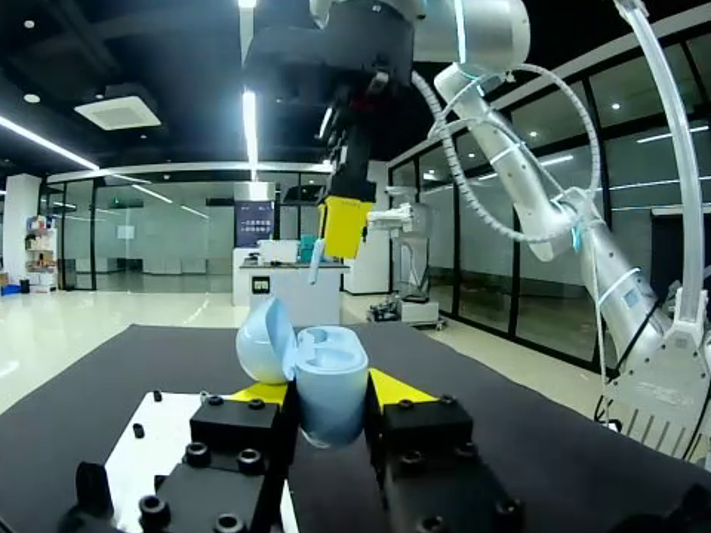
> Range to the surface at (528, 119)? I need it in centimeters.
245 centimeters
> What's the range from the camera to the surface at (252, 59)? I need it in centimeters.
16 centimeters
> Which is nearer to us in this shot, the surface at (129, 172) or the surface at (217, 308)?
The surface at (217, 308)
